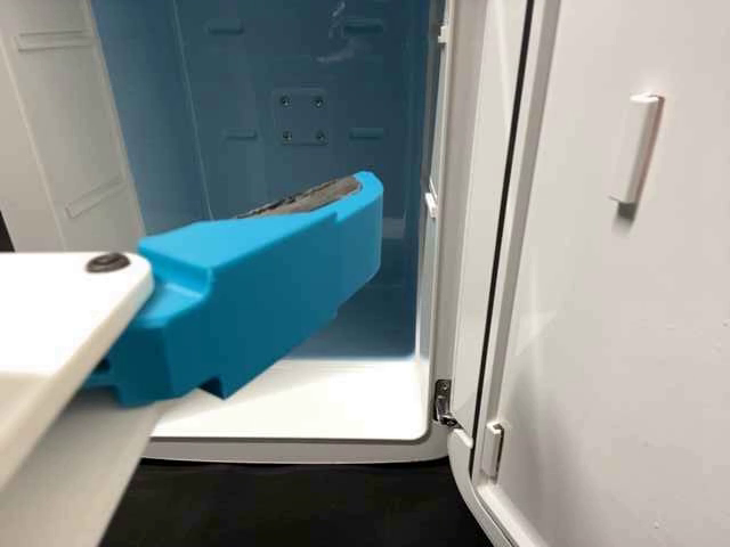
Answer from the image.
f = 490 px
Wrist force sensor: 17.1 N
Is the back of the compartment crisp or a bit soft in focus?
A bit soft
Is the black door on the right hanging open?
It's open, but it's white, not black
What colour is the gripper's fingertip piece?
Bright blue
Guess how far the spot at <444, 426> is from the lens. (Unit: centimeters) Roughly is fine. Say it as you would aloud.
thirty-four centimetres
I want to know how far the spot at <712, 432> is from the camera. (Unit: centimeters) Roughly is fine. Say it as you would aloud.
sixteen centimetres
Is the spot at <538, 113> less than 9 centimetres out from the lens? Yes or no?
no
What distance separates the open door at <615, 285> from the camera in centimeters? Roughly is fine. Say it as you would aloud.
eighteen centimetres
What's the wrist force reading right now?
17.1 N
